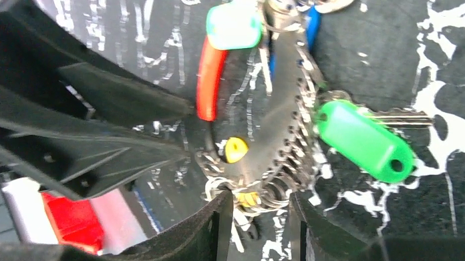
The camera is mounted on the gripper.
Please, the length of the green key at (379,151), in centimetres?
around 4.9 cm

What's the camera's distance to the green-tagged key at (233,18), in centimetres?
That's 14.8 cm.

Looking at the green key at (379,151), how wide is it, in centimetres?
Somewhere near 2.1 cm.

